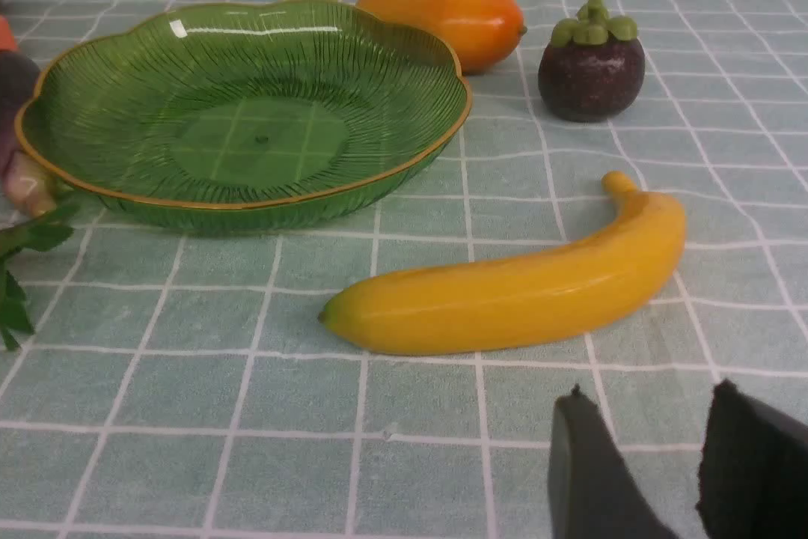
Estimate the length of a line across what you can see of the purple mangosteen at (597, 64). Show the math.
Physical span ≈ 6.1 cm
Edges: (545, 47), (643, 79)
Span in the image = √((643 − 545)² + (79 − 47)²) = 103 px
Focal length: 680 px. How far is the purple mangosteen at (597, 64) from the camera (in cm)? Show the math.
Depth = focal length × physical span / span in the image = 680 × 6.1 / 103 = 40.3 cm
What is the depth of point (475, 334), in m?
0.272
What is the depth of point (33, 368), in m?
0.283
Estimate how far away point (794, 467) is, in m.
0.086
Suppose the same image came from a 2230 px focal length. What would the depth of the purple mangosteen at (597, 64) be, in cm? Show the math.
Depth = focal length × physical span / span in the image = 2230 × 6.1 / 103 = 132.1 cm
